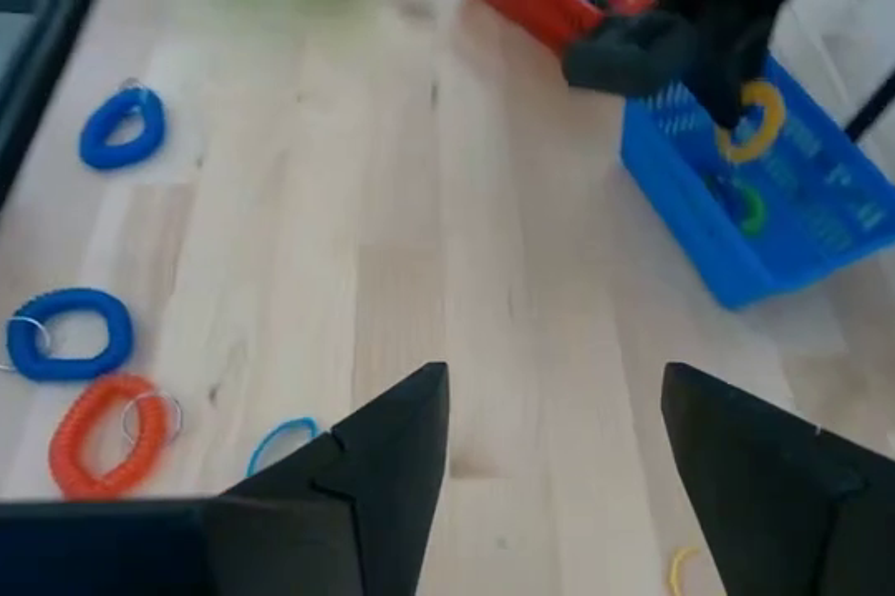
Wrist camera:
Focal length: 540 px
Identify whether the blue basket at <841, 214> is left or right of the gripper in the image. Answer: Looks like right.
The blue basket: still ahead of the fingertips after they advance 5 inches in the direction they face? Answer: Yes
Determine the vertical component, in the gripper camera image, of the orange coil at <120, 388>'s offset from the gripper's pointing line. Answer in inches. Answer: Jog 2.8 inches down.
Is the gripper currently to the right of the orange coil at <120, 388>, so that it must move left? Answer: Yes
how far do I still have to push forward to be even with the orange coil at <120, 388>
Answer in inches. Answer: Close to 4.7 inches.
